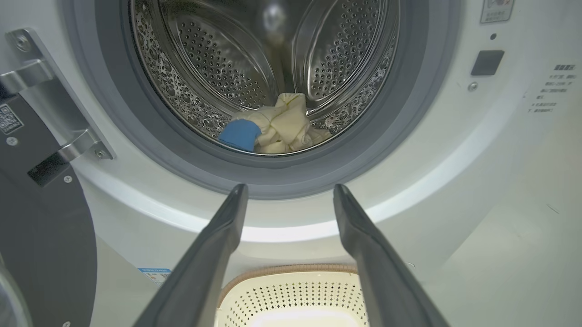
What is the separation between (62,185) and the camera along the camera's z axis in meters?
0.20

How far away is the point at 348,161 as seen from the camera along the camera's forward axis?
0.893 ft

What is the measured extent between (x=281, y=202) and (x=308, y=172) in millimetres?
60

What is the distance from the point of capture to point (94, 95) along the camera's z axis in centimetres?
19.4

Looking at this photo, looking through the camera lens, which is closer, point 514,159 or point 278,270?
point 514,159

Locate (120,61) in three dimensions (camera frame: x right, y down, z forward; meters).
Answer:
(-0.163, -0.092, 0.206)

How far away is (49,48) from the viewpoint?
0.16m

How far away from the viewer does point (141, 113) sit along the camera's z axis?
0.748 ft

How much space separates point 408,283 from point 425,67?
7.55 inches

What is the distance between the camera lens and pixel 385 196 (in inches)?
12.04

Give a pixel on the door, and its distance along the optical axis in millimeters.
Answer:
(46,255), 189 millimeters

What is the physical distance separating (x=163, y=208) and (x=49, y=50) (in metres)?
0.21

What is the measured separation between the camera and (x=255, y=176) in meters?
0.30

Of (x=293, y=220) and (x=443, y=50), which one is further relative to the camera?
(x=293, y=220)

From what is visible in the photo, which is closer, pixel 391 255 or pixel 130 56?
pixel 391 255

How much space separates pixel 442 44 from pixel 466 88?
59 millimetres

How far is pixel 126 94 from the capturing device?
21.2 centimetres

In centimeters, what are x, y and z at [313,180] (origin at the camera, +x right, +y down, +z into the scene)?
(2.7, 2.9, 29.0)
